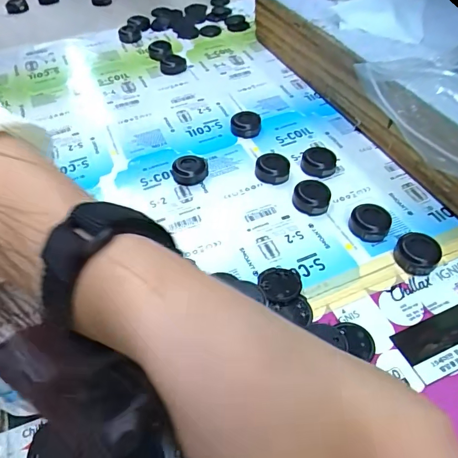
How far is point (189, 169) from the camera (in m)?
0.35
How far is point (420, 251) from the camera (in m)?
0.28
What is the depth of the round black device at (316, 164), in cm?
36.0
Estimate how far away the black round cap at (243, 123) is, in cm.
39.9
